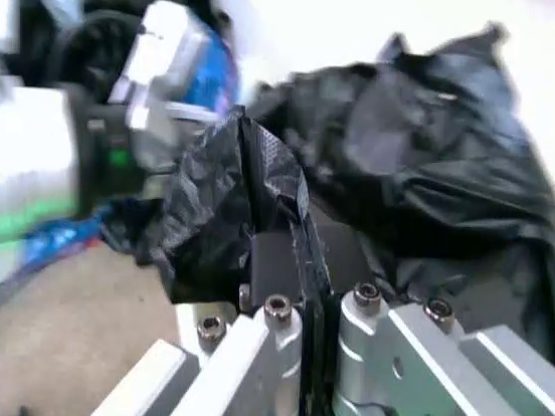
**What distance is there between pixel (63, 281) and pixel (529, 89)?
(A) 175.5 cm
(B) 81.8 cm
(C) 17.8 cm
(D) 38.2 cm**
B

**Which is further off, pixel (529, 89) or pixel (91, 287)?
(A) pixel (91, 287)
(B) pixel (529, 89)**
A

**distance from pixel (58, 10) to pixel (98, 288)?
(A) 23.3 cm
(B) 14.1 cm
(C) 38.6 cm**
C

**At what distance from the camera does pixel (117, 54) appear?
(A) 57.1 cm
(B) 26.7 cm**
A

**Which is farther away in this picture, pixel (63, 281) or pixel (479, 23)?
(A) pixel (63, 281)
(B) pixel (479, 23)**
A

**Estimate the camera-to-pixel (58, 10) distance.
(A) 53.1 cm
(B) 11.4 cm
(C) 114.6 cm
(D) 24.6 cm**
A

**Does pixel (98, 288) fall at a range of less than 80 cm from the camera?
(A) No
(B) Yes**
B

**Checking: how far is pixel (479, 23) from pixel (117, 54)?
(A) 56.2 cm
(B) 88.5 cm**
A

